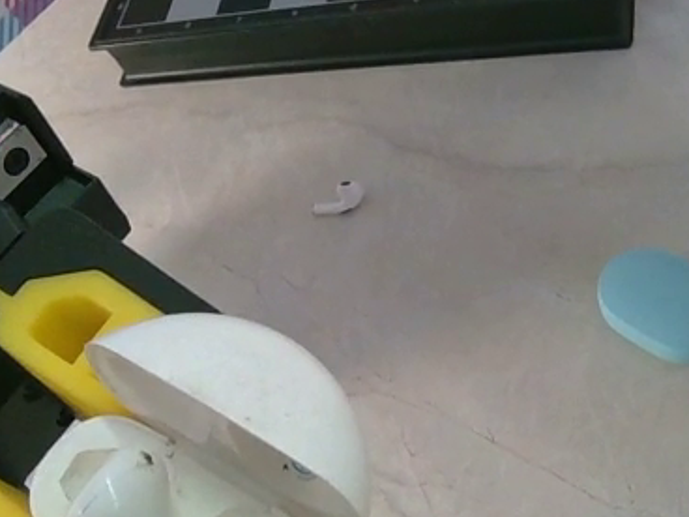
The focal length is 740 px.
The vector from the white pebble-shaped charging case at (236, 454) to the loose earbud at (345, 201) has a length of 0.336 metres.
Along the camera's viewing axis, the white pebble-shaped charging case at (236, 454) is 0.099 metres out.
In terms of distance to the camera, between the surface at (291, 409) and the loose earbud at (345, 201) the larger belongs to the loose earbud at (345, 201).
The depth of the surface at (102, 351) is 0.100 metres.
Of the surface at (371, 435) and the surface at (261, 276), the more remote from the camera is the surface at (261, 276).
From the viewpoint of this photo, the surface at (371, 10) is 0.447 metres away.
The camera's distance to the surface at (321, 171) comes out to 0.455 metres.
A straight line from the surface at (261, 276) to the surface at (371, 10) would be 0.173 metres long.
